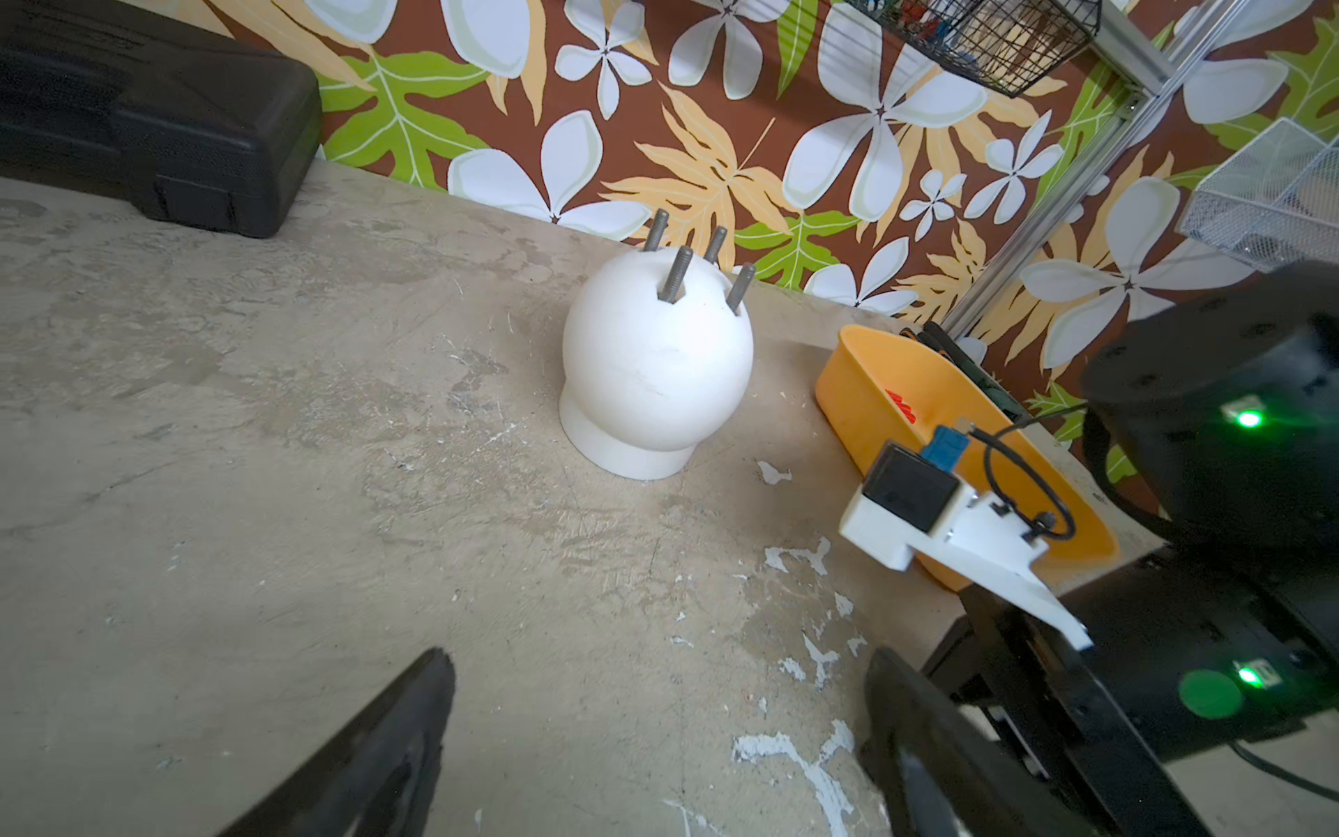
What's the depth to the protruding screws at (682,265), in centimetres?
around 24.0 centimetres
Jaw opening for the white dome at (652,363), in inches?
around 4.3 inches
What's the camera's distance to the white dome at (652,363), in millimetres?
around 241 millimetres
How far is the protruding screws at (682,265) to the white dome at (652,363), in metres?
around 0.049 metres
